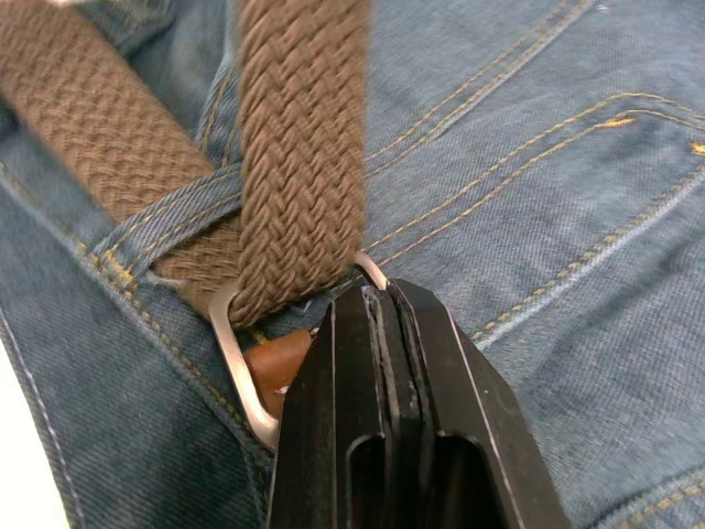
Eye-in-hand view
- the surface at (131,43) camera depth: 0.153 m
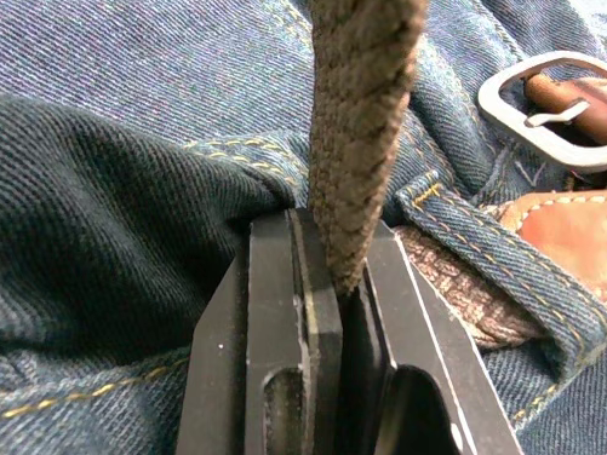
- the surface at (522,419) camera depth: 0.087 m
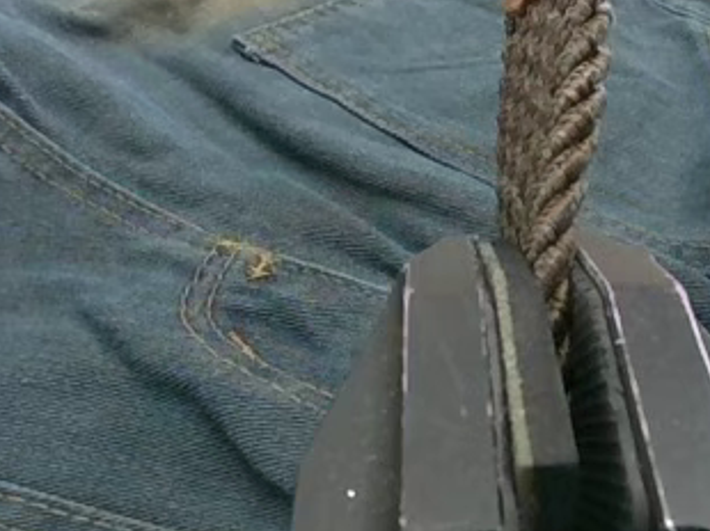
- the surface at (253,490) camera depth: 0.181 m
